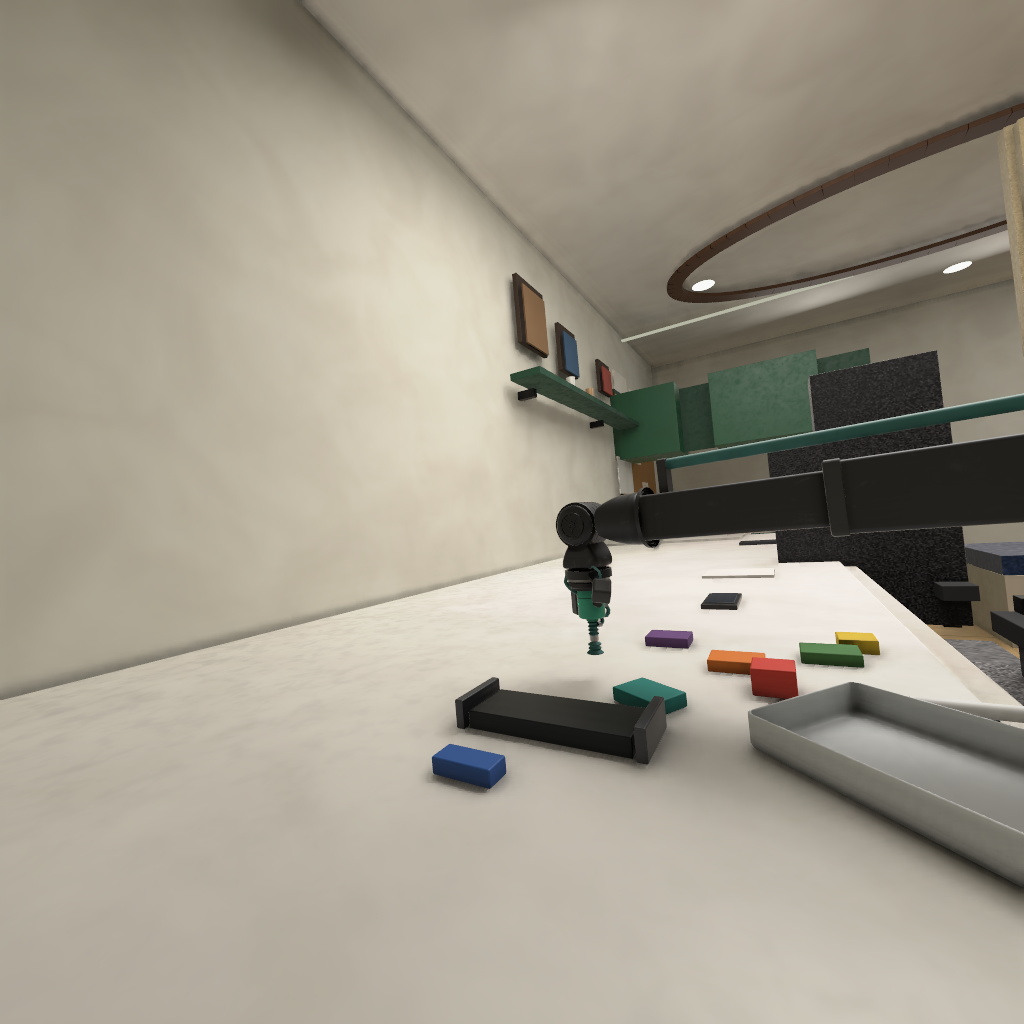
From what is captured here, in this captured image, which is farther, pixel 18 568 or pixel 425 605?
pixel 425 605

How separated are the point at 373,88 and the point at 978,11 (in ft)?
8.13

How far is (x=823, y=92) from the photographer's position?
84.11 inches

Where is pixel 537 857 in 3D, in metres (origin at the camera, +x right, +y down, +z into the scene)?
(0.018, 0.250, 0.328)

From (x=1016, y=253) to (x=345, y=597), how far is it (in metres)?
3.43

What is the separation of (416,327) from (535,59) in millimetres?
1185

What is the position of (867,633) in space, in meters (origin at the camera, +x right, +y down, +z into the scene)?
(0.564, 0.193, 0.718)

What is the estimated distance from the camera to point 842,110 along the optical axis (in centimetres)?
224.5

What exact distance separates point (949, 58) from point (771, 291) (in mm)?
1944

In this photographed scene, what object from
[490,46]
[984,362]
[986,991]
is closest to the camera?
[986,991]

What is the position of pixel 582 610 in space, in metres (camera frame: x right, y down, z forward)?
(0.104, 0.145, 0.669)

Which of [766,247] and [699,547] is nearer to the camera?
[699,547]

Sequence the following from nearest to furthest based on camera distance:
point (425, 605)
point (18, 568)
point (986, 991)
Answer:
point (986, 991) < point (18, 568) < point (425, 605)

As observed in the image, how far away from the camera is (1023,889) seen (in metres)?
0.27

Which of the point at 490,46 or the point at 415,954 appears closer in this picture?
the point at 415,954

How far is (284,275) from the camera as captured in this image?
145.3cm

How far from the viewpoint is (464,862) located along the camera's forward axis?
32.9cm

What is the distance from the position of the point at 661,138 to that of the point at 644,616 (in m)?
2.54

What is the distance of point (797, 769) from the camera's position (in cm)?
40.3

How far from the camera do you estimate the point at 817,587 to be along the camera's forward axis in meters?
1.24

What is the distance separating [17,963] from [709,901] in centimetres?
42.5

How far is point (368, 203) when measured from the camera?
1.80 metres

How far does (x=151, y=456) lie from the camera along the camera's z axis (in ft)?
3.61
